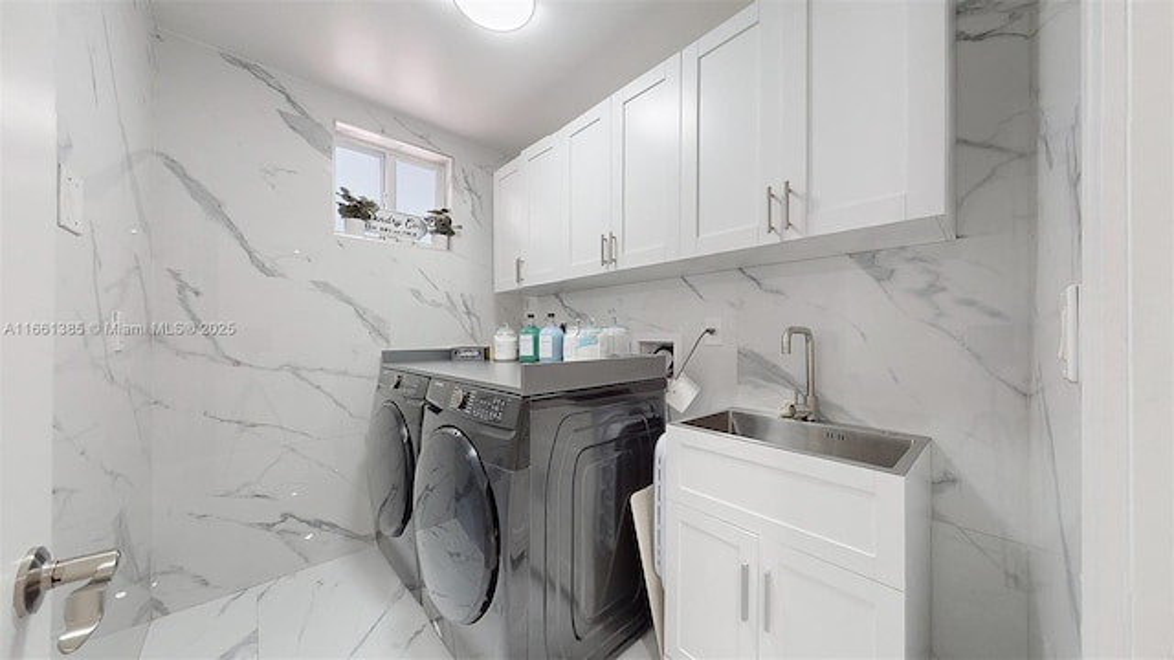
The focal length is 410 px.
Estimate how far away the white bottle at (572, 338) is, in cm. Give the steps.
Endpoints: (573, 322), (569, 361)
True size ≈ 18.4 cm
Apparent size = √((573 − 569)² + (361 − 322)²) = 39 px
Depth = focal length × true size / apparent size = 410 × 18.4 / 39 = 193.4 cm
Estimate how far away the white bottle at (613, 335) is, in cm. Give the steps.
Endpoints: (614, 318), (614, 357)
True size ≈ 18.9 cm
Apparent size = 357 − 318 = 39 px
Depth = focal length × true size / apparent size = 410 × 18.9 / 39 = 198.7 cm
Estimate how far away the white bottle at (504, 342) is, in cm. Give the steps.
Endpoints: (504, 323), (504, 361)
True size ≈ 20.8 cm
Apparent size = 361 − 323 = 38 px
Depth = focal length × true size / apparent size = 410 × 20.8 / 38 = 224.4 cm
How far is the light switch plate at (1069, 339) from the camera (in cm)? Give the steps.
Endpoints: (1069, 284), (1068, 381)
True size ≈ 13.3 cm
Apparent size = √((1069 − 1068)² + (381 − 284)²) = 97 px
Depth = focal length × true size / apparent size = 410 × 13.3 / 97 = 56.2 cm
